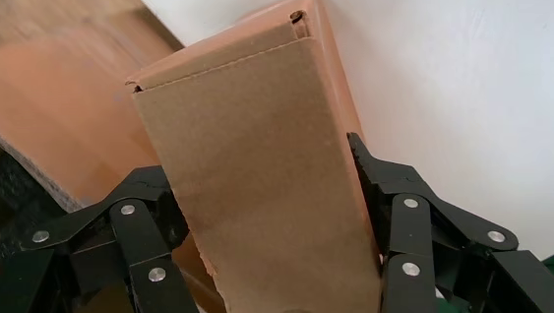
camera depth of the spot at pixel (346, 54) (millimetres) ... 283
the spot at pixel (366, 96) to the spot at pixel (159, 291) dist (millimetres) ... 233
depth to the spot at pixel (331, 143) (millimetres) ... 114
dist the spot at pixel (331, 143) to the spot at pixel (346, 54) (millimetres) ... 184
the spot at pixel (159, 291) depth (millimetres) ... 89
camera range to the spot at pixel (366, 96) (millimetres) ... 294
